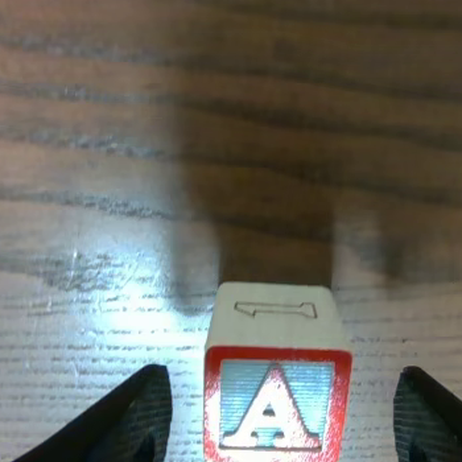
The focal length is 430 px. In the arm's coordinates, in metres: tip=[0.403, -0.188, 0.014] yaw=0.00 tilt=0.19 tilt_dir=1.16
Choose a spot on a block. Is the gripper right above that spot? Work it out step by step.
Block: at (276, 395)
Spot straight below the gripper: (274, 388)
Gap right in the image ≈ -0.001 m
Gap up in the image ≈ 0.005 m
Image right, in the arm's axes = (cos(yaw), sin(yaw)) = (cos(0.00), sin(0.00)) = (1.000, 0.000)
Image up, in the arm's axes = (-sin(yaw), cos(yaw)) = (0.000, 1.000)
Move = gap right · image right + gap up · image up = -0.001 · (1.000, 0.000) + 0.005 · (0.000, 1.000) = (-0.001, 0.005) m
Goal = tip + move = (0.403, -0.188) + (-0.001, 0.005) = (0.402, -0.183) m
Distance to move = √((-0.001)² + 0.005²) = 0.005 m
Lined up (within 0.02 m)? 0.005 < 0.02, so yes
